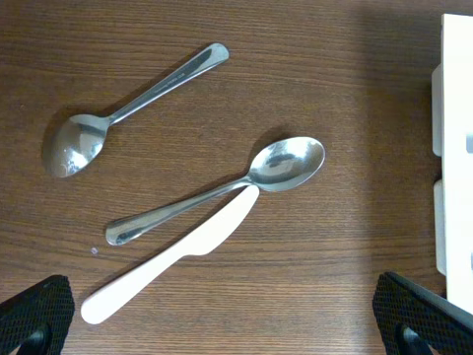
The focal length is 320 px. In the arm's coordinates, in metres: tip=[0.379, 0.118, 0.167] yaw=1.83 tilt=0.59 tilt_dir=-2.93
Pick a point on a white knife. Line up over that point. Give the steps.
White knife: pixel (171, 258)
Going straight down, the gripper lands at: (217, 247)
Error right in the picture ≈ -0.037 m
Error up in the picture ≈ -0.009 m
Picture right, in the arm's axes = (cos(yaw), sin(yaw)) = (cos(1.83), sin(1.83)) = (-0.256, 0.967)
Picture up, in the arm's axes = (-sin(yaw), cos(yaw)) = (-0.967, -0.256)
Move = error right × picture right + error up × picture up = -0.037 × (-0.256, 0.967) + (-0.009) × (-0.967, -0.256) = (0.018, -0.033) m
Goal = tip + move = (0.379, 0.118) + (0.018, -0.033) = (0.397, 0.085) m
Length of the move = √(0.018² + (-0.033)²) = 0.038 m
Lined up to begin with (within 0.02 m)? 0.038 ≥ 0.02, so no
